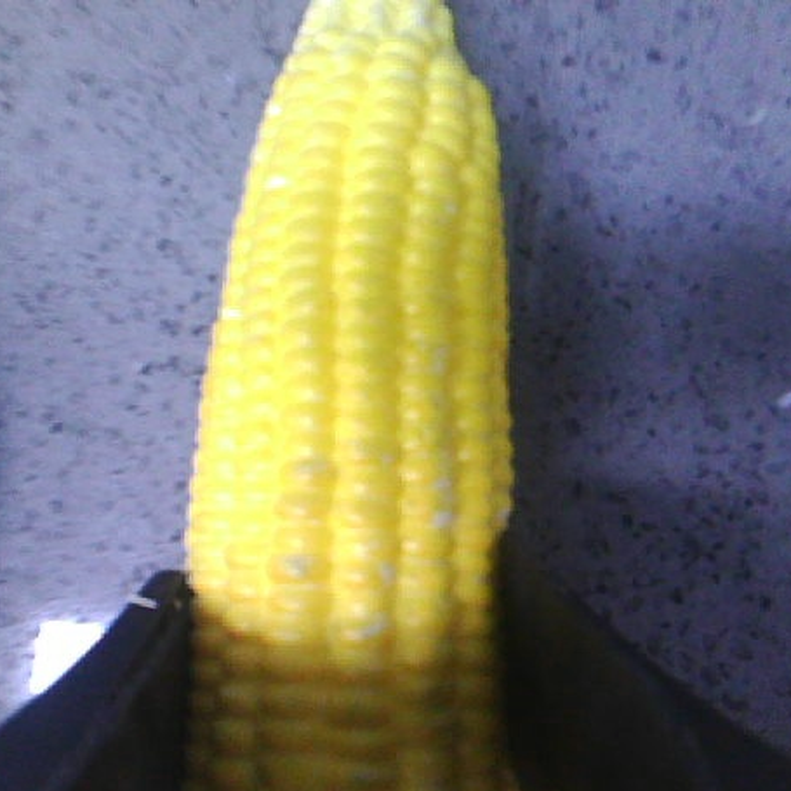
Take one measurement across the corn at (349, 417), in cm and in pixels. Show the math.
Physical size ≈ 4.2 cm
Endpoints: (200, 417), (508, 417)
Apparent size = 508 − 200 = 308 px
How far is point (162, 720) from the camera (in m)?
0.078
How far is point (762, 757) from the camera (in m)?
0.070
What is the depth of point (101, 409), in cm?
17.5
